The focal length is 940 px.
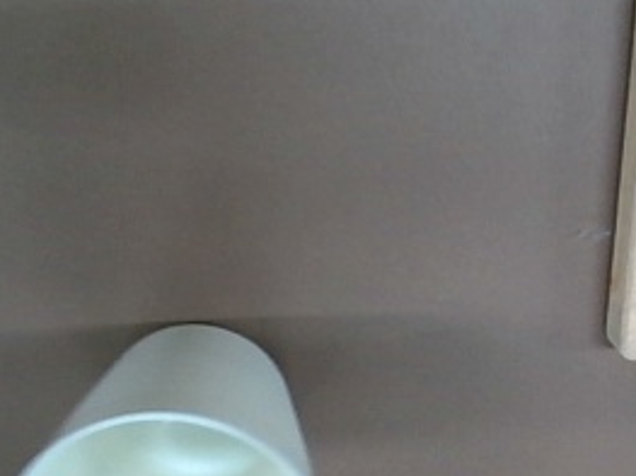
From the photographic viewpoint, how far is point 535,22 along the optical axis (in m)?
0.261

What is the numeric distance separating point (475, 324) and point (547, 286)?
0.97 inches

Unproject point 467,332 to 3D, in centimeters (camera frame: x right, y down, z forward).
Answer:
(4.6, 2.9, 28.4)

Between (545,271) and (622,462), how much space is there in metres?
0.073

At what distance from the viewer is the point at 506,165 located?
271 millimetres

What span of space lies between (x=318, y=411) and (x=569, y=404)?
80 millimetres

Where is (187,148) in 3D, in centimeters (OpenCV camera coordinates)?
(-3.6, -2.4, 26.8)

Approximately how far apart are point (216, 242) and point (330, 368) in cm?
5.2

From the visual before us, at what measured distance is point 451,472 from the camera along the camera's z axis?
297 millimetres

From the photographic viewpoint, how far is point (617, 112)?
0.268m

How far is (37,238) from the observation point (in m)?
0.274

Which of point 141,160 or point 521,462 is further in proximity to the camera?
point 521,462

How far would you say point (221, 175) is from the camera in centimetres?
27.0

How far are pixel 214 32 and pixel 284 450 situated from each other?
4.50 inches

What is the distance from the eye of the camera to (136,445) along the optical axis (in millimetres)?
284

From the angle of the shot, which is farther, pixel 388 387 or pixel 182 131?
pixel 388 387

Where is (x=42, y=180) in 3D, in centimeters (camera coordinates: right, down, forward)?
(-7.7, -1.5, 26.9)

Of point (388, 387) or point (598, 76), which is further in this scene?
point (388, 387)

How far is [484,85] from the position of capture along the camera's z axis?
0.265m

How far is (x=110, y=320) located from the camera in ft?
0.922

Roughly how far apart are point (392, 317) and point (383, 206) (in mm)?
34
